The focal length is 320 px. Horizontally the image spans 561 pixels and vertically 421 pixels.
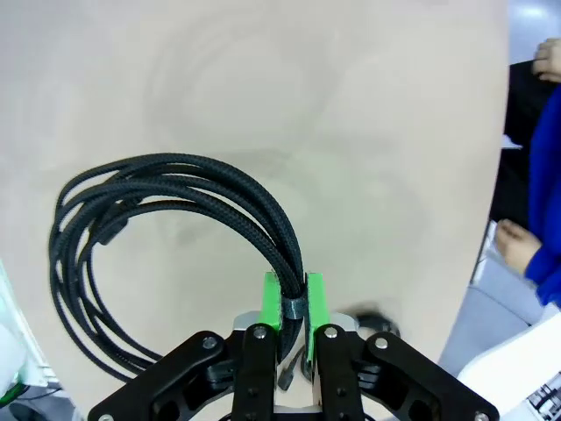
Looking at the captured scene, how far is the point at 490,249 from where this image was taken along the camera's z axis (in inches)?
63.89

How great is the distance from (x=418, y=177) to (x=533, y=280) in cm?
41.5

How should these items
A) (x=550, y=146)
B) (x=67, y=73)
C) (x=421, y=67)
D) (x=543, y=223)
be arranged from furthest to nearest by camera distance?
(x=543, y=223) → (x=550, y=146) → (x=421, y=67) → (x=67, y=73)

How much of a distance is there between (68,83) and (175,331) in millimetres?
267

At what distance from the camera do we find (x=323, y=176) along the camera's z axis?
0.951 ft

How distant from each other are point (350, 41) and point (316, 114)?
75mm

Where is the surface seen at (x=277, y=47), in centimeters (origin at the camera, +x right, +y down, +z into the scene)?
(-0.3, -14.0, 23.7)

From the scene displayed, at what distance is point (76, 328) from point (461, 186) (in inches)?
18.73

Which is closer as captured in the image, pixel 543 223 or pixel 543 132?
pixel 543 132

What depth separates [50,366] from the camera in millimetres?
297

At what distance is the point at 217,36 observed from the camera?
0.22 metres

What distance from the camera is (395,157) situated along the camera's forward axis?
0.30m

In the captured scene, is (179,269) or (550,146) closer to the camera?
(179,269)

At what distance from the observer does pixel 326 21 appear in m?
0.24

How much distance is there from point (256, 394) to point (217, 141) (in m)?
0.21

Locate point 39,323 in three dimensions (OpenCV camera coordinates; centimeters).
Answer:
(-27.9, 12.2, 27.3)

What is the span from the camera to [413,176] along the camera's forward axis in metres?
0.31

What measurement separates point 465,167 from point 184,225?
12.41 inches

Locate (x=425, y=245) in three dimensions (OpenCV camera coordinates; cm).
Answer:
(17.4, 3.3, 35.4)

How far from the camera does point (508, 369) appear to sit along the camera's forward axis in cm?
62.3

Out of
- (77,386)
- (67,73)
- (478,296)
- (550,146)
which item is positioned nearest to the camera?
(67,73)

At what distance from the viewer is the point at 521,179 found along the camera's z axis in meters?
0.51

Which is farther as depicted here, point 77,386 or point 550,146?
point 550,146
